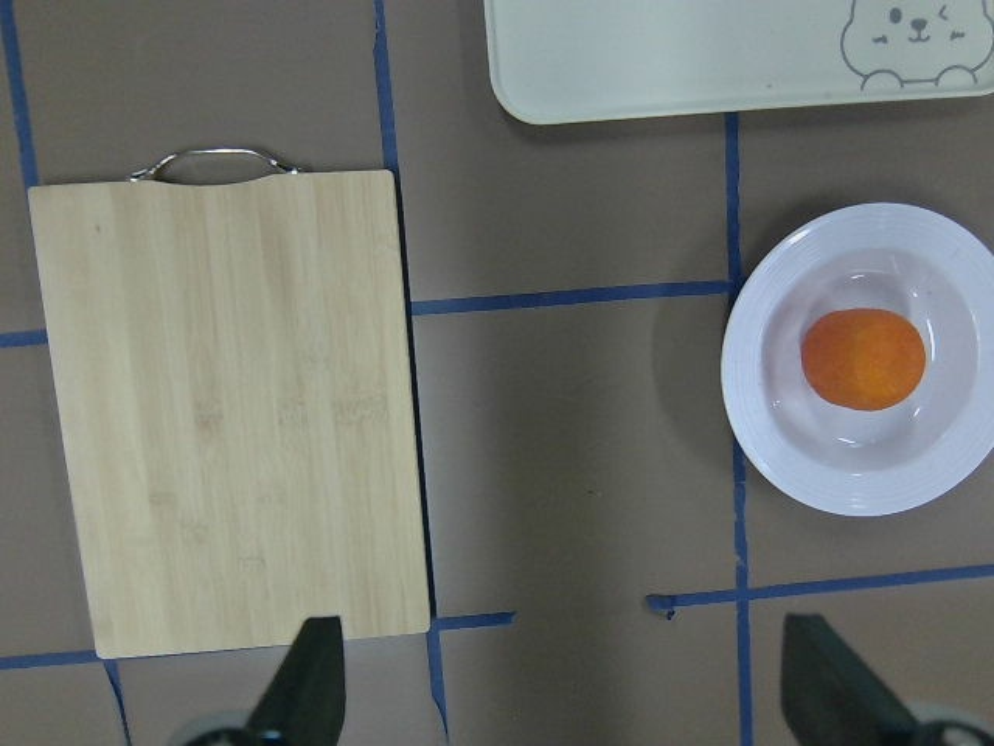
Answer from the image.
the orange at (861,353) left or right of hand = right
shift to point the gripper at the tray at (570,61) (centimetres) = right: 3.2 and up: 23.4
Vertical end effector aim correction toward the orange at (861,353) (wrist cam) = up
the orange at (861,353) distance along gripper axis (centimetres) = 31.7
